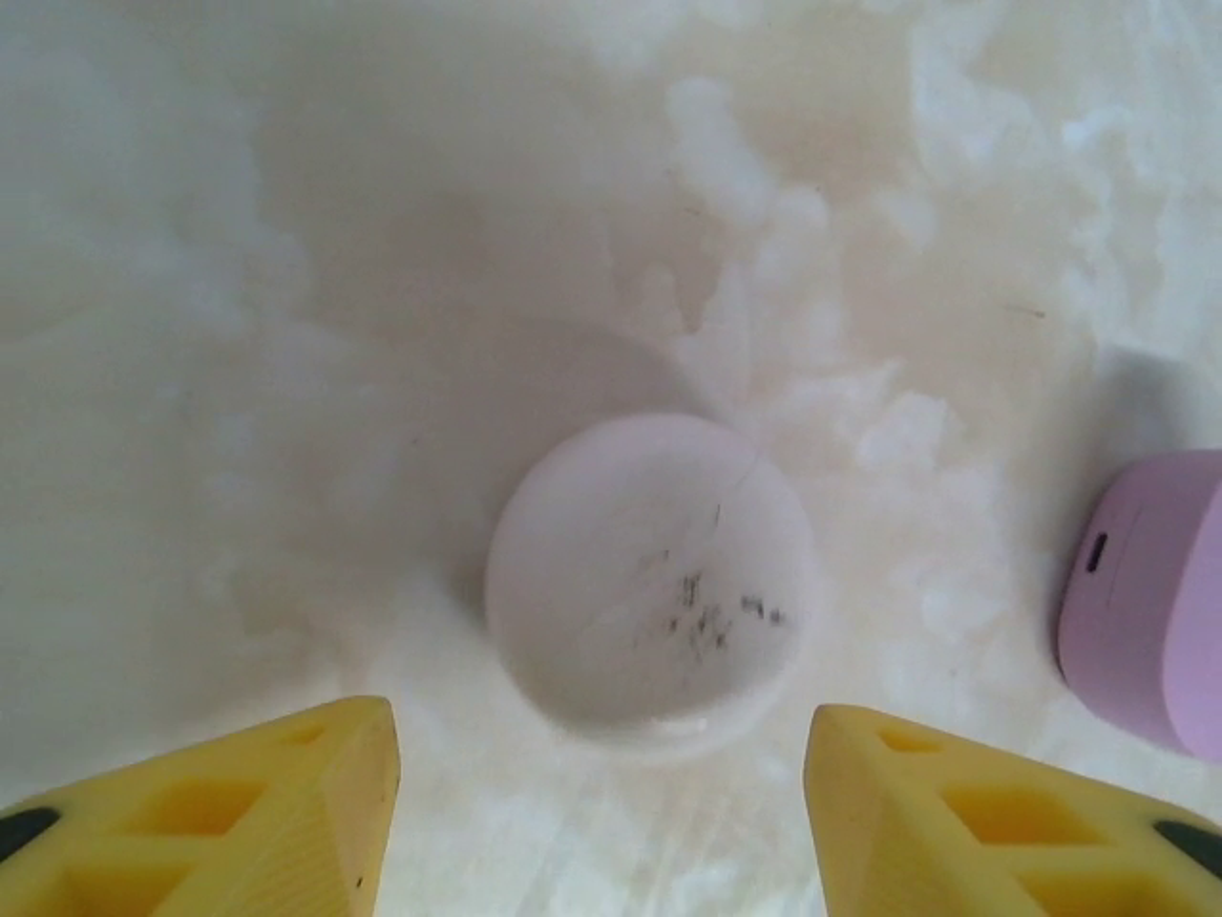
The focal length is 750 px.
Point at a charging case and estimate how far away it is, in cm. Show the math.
Pixel: (1138, 640)
Edge pixels: (1139, 463), (1139, 734)
Size in pixels = 734 - 463 = 271 px
True size ≈ 5.2 cm
Distance from the camera = focal length · true size / size in pixels = 750 · 5.2 / 271 = 14.4 cm
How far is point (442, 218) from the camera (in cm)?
11.0
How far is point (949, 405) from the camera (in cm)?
14.2
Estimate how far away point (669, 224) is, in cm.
12.2
